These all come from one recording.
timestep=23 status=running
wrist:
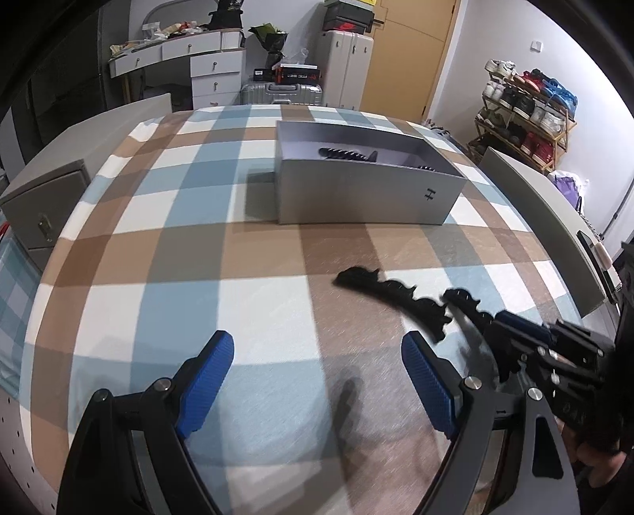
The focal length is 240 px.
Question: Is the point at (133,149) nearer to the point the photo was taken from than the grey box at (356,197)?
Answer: no

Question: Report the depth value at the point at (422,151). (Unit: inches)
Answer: ~10.2 inches

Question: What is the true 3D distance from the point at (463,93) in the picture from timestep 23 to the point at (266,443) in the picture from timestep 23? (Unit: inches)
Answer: ~99.4 inches

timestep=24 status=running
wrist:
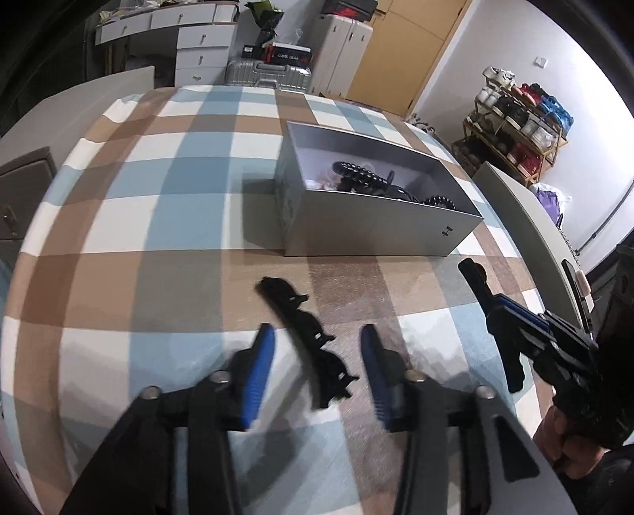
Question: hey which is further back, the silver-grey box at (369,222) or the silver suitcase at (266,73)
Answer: the silver suitcase

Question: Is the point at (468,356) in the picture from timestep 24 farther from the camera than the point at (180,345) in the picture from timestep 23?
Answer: yes

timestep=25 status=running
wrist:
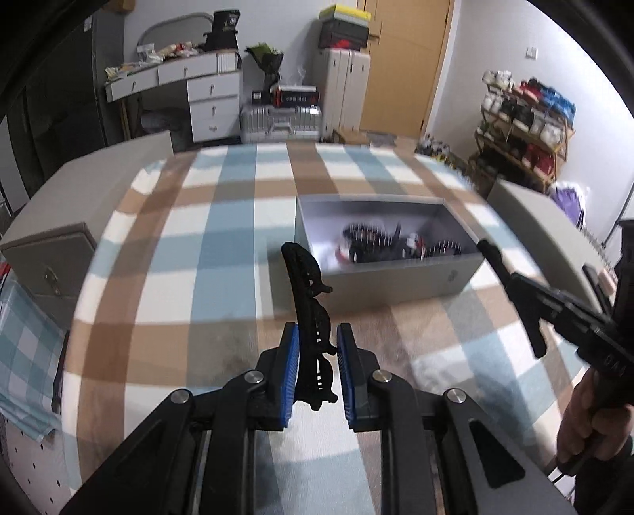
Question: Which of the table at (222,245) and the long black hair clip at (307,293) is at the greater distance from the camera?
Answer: the table

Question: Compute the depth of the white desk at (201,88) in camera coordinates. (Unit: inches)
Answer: ~42.0 inches

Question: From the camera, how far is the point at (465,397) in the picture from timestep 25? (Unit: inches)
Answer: ~2.4 inches

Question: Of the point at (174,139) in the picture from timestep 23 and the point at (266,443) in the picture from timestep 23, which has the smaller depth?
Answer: the point at (266,443) in the picture from timestep 23

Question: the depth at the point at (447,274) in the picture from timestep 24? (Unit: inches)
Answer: ~9.0 inches

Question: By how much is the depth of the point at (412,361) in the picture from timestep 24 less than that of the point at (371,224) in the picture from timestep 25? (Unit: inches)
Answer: 4.3 inches

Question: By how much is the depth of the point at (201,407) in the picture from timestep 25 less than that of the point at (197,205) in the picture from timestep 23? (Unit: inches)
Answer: 5.9 inches

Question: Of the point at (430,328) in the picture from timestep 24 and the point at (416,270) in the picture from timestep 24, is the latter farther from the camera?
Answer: yes

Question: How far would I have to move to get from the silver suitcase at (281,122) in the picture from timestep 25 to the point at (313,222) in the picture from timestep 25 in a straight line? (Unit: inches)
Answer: ~49.0 inches

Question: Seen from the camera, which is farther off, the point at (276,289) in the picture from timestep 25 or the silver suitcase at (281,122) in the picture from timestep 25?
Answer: the silver suitcase at (281,122) in the picture from timestep 25

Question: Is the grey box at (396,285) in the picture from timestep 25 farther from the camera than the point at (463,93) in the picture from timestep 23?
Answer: no

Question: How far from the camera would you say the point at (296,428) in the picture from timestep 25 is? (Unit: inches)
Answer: ~6.0 inches

